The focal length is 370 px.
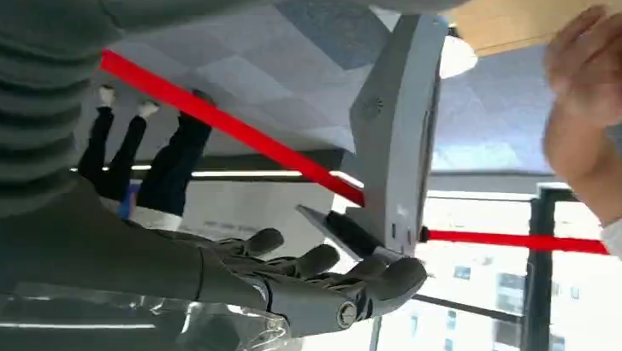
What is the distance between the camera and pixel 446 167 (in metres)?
3.184

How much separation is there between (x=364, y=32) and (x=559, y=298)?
2488mm

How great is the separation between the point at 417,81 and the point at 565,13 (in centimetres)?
93.2

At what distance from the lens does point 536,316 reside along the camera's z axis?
276.0cm

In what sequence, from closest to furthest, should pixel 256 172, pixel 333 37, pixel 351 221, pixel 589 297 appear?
pixel 351 221 < pixel 333 37 < pixel 589 297 < pixel 256 172

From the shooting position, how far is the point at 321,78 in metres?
2.176

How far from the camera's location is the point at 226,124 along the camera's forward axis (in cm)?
86.9

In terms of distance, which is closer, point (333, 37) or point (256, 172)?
point (333, 37)

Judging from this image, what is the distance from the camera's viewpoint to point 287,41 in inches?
74.57

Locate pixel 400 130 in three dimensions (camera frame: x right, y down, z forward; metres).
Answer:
(0.305, -0.154, 1.244)

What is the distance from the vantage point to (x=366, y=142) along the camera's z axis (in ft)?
4.117

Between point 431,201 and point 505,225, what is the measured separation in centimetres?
70.3

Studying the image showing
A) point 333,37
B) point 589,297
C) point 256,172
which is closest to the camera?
point 333,37

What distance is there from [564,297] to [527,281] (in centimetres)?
25.9

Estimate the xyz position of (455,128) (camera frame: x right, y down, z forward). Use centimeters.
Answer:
(96.3, -31.3, 242.2)

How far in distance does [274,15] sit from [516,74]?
3.883 ft

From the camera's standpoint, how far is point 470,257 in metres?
3.196

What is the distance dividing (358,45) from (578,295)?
2.459 metres

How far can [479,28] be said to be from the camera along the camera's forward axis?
1.515ft

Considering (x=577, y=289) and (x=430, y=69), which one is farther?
(x=577, y=289)

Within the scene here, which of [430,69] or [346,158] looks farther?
[346,158]

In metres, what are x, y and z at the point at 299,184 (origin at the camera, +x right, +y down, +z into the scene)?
(-0.102, 0.088, 3.538)

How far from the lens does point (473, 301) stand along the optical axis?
10.065 feet
